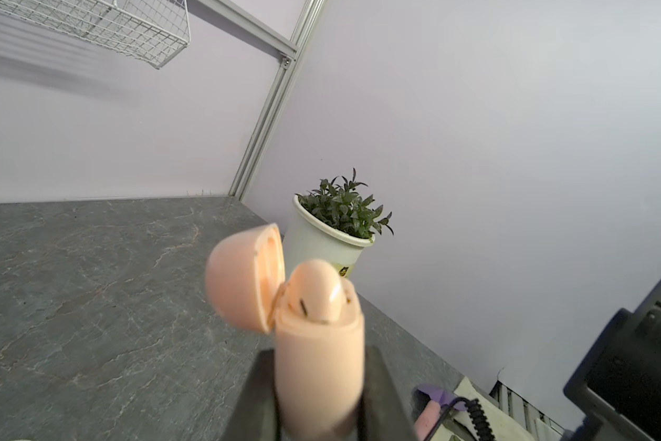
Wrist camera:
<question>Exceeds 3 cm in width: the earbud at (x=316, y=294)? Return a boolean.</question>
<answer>False</answer>
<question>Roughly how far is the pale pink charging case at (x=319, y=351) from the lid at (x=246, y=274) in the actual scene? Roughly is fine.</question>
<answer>2 cm</answer>
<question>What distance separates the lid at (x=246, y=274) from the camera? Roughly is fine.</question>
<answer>8 cm</answer>
